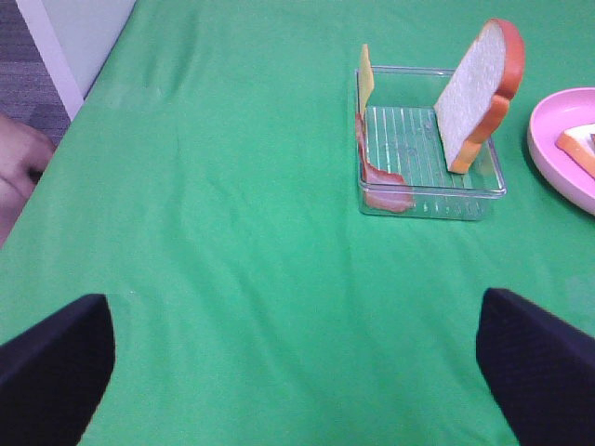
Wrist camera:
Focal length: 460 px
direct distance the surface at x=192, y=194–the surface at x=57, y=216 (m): 0.131
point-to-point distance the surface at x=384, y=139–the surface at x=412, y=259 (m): 0.164
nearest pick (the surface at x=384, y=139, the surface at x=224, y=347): surface at x=224, y=347
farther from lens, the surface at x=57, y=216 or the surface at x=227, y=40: surface at x=227, y=40
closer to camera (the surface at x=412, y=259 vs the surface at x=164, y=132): surface at x=412, y=259
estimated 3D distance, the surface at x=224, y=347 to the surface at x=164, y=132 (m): 0.275
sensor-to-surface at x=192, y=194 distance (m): 0.474
